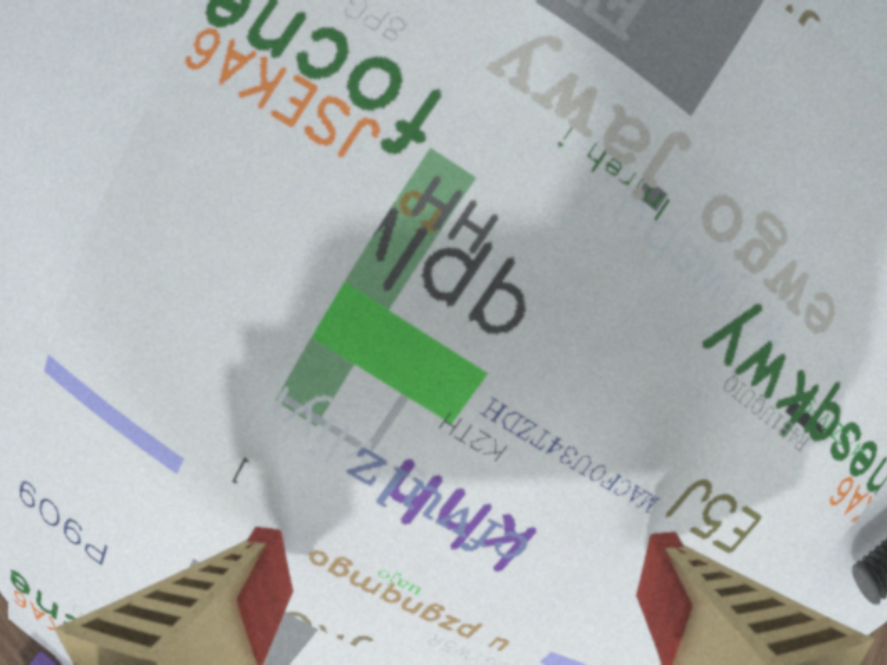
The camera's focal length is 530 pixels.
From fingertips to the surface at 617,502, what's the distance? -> approximately 38 mm
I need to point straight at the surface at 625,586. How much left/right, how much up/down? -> 41 mm to the right, 17 mm down
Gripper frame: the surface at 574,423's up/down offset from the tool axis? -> 31 mm up
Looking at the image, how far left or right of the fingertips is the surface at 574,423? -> 23 mm to the right
